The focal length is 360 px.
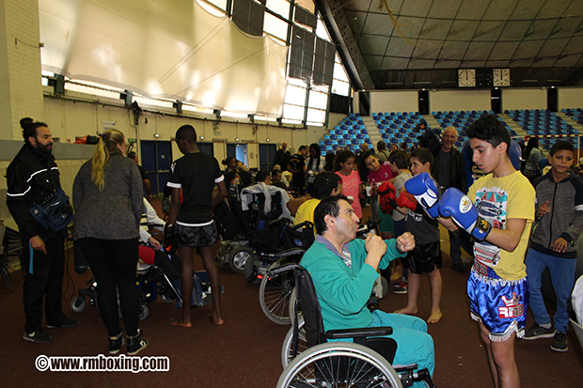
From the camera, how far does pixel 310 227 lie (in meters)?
3.23

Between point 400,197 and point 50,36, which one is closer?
point 400,197

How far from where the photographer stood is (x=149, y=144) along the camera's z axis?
41.9 feet

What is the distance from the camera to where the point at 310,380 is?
5.78 ft

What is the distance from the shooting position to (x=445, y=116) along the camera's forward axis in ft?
81.6

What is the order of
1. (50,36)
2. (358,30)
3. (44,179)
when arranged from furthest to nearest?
(358,30)
(50,36)
(44,179)

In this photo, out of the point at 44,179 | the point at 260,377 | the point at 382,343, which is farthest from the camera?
the point at 44,179

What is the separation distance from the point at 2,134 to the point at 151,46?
5850 mm

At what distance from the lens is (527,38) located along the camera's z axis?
22.2 meters

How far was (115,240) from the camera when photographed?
8.43 ft

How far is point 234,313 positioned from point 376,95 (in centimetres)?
2416

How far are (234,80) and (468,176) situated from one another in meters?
11.2

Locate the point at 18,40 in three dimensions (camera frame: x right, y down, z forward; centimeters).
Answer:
(-412, -231, 537)

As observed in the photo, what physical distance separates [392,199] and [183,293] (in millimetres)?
2069

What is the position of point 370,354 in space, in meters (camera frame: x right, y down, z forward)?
(0.34, 0.70, 1.55)

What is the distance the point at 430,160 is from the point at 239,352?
227cm

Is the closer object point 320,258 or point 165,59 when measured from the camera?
point 320,258

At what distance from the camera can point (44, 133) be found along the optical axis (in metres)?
2.90

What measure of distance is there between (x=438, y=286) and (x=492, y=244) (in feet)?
5.24

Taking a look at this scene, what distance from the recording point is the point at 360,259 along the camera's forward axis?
2059mm

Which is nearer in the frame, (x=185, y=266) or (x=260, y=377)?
(x=260, y=377)

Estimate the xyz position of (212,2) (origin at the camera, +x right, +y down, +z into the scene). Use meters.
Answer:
(-2.85, -6.87, 12.77)

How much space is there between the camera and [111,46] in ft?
30.1
